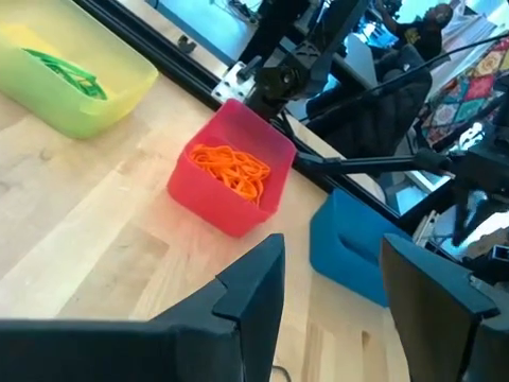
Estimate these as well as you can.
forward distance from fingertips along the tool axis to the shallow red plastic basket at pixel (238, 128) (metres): 0.432
